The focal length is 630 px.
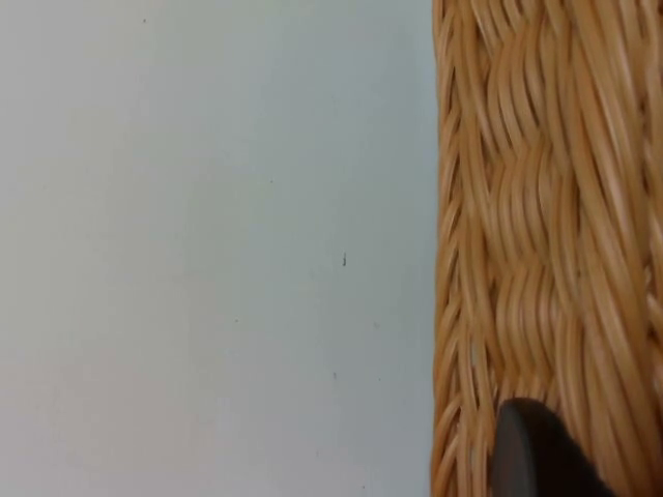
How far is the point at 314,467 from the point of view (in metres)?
0.301

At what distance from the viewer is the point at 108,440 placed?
0.257 metres

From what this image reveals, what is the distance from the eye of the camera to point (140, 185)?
0.281m

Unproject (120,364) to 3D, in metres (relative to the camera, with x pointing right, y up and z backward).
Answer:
(-0.089, -0.043, -0.264)

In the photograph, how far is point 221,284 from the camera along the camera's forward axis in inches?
11.55

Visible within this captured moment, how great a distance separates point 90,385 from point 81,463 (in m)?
0.030

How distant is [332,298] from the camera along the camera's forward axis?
0.319m

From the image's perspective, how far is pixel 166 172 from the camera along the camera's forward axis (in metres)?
0.288

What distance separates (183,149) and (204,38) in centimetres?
5.9

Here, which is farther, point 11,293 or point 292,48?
point 292,48

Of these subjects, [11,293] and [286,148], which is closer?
[11,293]

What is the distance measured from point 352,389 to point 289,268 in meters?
0.068

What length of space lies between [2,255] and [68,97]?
0.238ft

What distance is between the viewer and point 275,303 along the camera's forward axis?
1.005 feet

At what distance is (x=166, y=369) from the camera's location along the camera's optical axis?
0.274m

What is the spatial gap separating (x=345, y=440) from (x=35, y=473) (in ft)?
0.445

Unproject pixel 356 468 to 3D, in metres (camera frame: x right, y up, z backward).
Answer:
(0.010, -0.101, -0.309)

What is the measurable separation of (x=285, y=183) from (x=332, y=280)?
0.178ft

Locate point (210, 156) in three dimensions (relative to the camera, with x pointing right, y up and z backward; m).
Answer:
(-0.059, 0.049, -0.301)

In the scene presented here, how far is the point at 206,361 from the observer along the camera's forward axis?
284 mm

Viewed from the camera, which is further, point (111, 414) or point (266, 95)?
point (266, 95)
